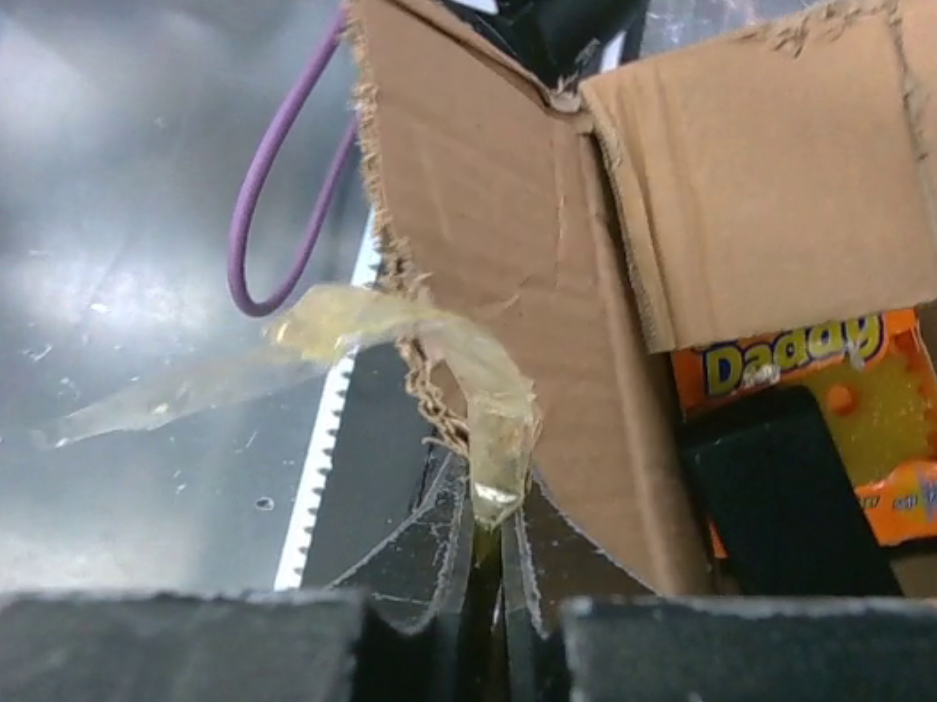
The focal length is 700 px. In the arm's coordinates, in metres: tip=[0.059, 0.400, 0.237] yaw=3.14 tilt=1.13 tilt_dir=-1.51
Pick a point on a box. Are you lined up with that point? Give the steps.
Box: at (888, 125)
Going straight down, the gripper lands at: (549, 516)
Error right in the image ≈ 0.109 m
Error up in the image ≈ 0.097 m
Image right, in the arm's axes = (cos(yaw), sin(yaw)) = (cos(3.14), sin(3.14)) = (-1.000, 0.002)
Image up, in the arm's axes = (-sin(yaw), cos(yaw)) = (-0.002, -1.000)
Move = error right · image right + error up · image up = 0.109 · (-1.000, 0.002) + 0.097 · (-0.002, -1.000) = (-0.109, -0.097) m
Goal = tip + move = (0.059, 0.400) + (-0.109, -0.097) = (-0.050, 0.303) m
Length of the move = √((-0.109)² + (-0.097)²) = 0.146 m
Lined up (within 0.02 m)? 0.146 ≥ 0.02, so no
